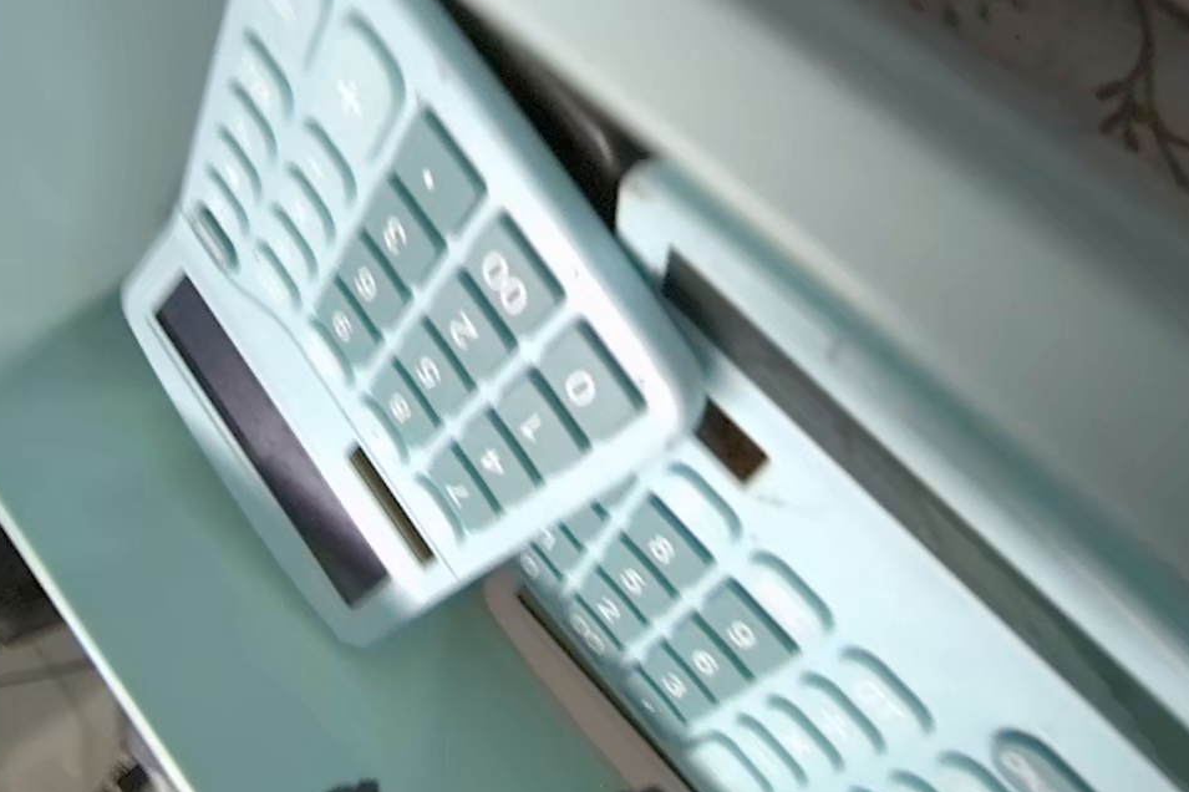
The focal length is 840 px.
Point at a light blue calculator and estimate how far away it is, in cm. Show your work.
Pixel: (420, 355)
Edge pixels: (212, 64), (539, 531)
Apparent size = √((539 − 212)² + (531 − 64)²) = 570 px
Actual size ≈ 11.6 cm
Depth = focal length × actual size / apparent size = 840 × 11.6 / 570 = 17.1 cm
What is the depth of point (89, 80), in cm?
20.3
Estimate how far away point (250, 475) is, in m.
0.24
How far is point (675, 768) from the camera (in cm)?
22.2
